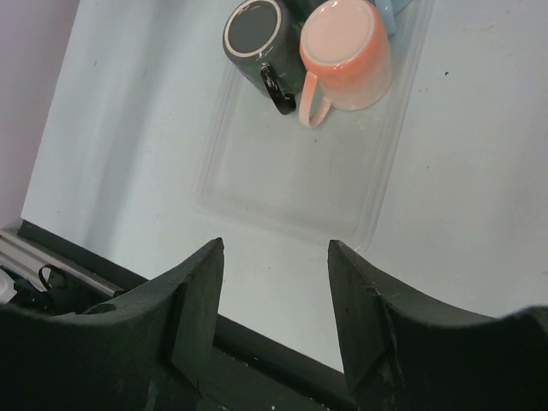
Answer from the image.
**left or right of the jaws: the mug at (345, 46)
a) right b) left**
a

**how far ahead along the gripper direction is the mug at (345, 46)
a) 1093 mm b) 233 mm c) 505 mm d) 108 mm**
b

